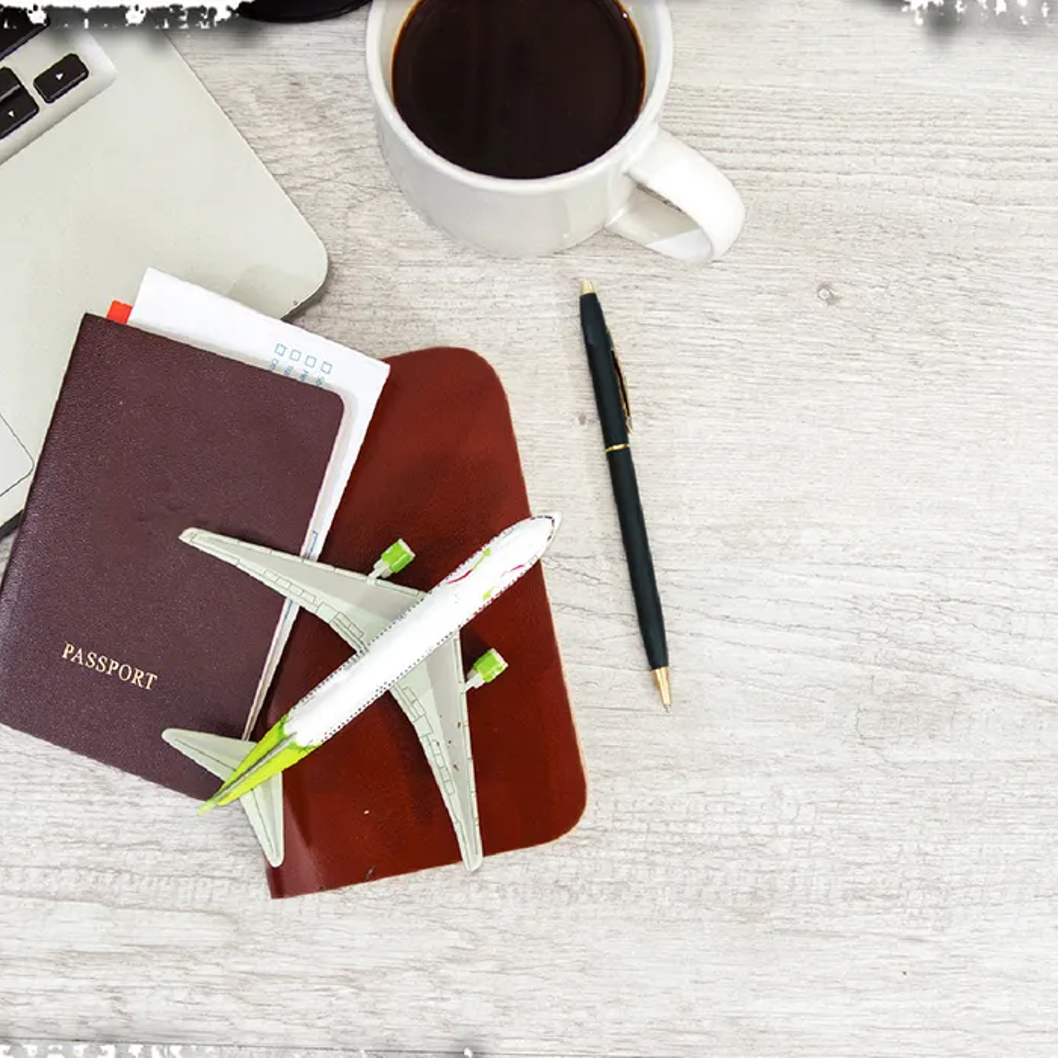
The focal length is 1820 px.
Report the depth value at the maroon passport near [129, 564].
The camera is 53.6 cm from the maroon passport near [129, 564].
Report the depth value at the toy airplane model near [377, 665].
The camera is 51.1 cm from the toy airplane model near [377, 665].
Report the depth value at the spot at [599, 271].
The camera is 56.5 cm from the spot at [599, 271].
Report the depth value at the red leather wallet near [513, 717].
The camera is 55.1 cm from the red leather wallet near [513, 717].
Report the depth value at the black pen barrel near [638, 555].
The camera is 55.3 cm from the black pen barrel near [638, 555].
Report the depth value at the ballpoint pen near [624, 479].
The camera is 55.4 cm from the ballpoint pen near [624, 479].
